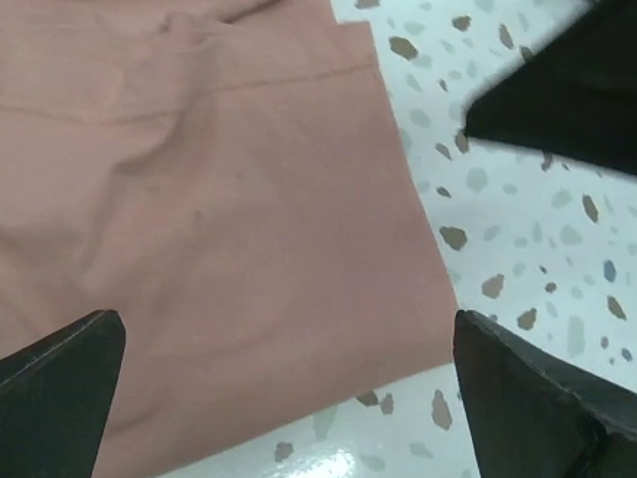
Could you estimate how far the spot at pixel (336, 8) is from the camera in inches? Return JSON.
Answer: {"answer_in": 13.9}
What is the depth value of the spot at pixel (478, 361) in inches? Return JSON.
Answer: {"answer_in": 5.0}
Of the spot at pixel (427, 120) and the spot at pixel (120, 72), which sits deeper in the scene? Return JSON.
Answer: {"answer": "spot at pixel (427, 120)"}
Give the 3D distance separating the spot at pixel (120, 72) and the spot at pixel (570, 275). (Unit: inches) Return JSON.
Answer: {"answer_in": 11.8}
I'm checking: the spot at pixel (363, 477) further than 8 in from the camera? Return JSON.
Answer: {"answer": true}
